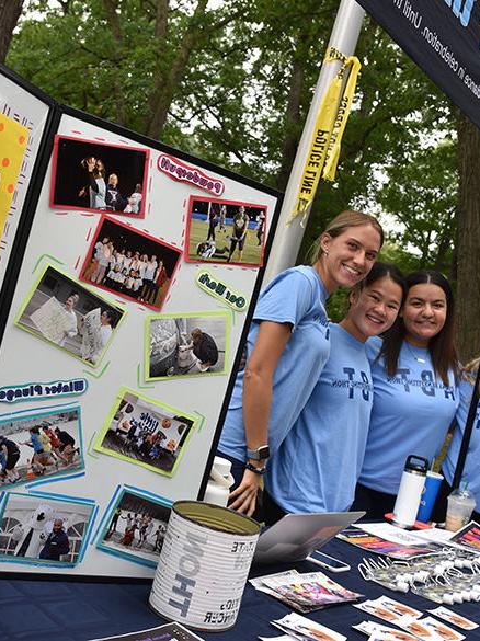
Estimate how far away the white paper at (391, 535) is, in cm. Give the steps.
Edge pixels: (360, 523), (427, 544)
Real size ≈ 22.9 cm
Size in the image = √((427 − 360)² + (544 − 523)²) = 70 px
Focal length ≈ 750 px
Depth = focal length × real size / size in the image = 750 × 22.9 / 70 = 245.4 cm
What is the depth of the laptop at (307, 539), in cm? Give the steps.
Edge pixels: (253, 560), (363, 512)
Real size ≈ 28.1 cm
Size in the image = √((363 − 253)² + (560 − 512)²) = 120 px
Depth = focal length × real size / size in the image = 750 × 28.1 / 120 = 175.6 cm
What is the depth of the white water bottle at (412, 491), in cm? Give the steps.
Edge pixels: (419, 456), (401, 527)
Real size ≈ 25.1 cm
Size in the image = √((419 − 401)² + (527 − 456)²) = 73 px
Depth = focal length × real size / size in the image = 750 × 25.1 / 73 = 257.9 cm
